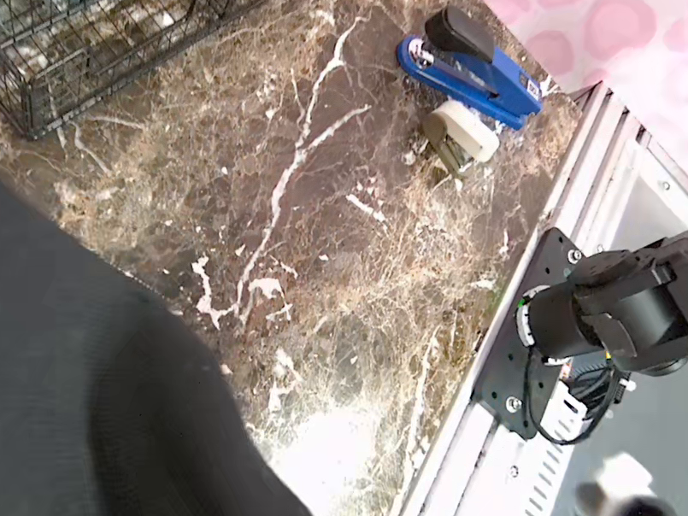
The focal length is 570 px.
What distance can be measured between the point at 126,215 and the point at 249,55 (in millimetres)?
173

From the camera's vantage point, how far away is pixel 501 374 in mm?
513

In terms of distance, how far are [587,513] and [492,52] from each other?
505 mm

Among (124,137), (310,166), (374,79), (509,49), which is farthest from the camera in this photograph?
(509,49)

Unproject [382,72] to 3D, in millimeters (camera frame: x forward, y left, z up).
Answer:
(557, -33, 159)

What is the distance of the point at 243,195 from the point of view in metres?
0.45

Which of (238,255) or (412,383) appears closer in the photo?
(238,255)

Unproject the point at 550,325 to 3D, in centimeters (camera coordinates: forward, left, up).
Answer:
(50.7, -17.8, -5.7)

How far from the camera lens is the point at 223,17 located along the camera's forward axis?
482 mm

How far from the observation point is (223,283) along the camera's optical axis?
1.383 ft

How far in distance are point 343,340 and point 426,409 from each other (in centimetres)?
9.2

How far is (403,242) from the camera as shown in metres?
0.51

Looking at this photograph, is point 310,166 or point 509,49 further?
point 509,49

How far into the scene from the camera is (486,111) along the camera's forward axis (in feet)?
1.97

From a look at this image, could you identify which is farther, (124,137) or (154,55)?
(154,55)

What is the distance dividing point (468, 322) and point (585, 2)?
0.38 m

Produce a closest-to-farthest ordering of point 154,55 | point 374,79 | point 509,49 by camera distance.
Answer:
point 154,55, point 374,79, point 509,49

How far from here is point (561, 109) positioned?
66.9 cm

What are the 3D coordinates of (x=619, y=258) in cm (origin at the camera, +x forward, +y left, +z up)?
(45.0, -20.6, -0.3)

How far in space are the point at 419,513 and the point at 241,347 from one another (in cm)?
19.1

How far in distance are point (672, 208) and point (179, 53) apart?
0.58 metres

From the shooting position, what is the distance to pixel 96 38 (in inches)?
16.90

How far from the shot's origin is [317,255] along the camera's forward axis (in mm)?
467
